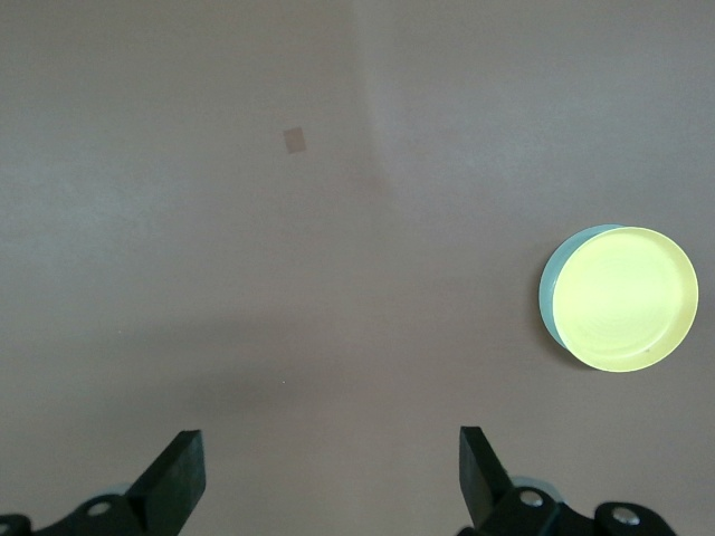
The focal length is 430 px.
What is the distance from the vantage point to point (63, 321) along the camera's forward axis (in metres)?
0.572

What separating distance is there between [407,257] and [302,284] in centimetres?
14.2

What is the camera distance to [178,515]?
0.413 feet

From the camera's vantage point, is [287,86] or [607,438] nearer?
[287,86]

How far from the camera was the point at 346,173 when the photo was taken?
0.554 meters

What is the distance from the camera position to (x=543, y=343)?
22.87 inches

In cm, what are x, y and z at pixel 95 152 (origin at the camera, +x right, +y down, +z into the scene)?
(-34.0, -15.4, 54.9)

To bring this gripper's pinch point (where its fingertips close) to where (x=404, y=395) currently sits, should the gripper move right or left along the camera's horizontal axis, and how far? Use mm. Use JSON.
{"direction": "right", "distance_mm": 70}

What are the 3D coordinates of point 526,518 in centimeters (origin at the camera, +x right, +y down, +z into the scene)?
(3.7, 5.5, 9.6)

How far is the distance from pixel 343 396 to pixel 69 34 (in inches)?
22.70

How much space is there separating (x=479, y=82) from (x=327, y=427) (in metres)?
0.494

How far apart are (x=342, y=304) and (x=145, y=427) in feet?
1.049

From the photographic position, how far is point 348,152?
551mm

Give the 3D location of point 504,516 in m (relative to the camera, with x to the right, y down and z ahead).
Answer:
(0.033, 0.056, 0.098)

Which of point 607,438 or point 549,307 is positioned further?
point 607,438

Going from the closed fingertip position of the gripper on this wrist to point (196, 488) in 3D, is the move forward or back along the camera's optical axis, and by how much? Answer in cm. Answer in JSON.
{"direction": "back", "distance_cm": 2.3}

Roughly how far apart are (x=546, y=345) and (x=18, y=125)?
0.743 m

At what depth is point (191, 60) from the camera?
0.538 m

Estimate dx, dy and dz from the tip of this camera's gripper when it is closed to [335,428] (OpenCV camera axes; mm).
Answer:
(-24, 150, 426)

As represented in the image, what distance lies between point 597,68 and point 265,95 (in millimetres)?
420

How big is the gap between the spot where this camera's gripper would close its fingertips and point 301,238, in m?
0.417

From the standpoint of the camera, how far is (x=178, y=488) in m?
0.130

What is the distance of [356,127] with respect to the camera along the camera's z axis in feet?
1.798

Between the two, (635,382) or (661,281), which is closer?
(661,281)

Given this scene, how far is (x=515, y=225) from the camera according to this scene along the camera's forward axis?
0.563 metres
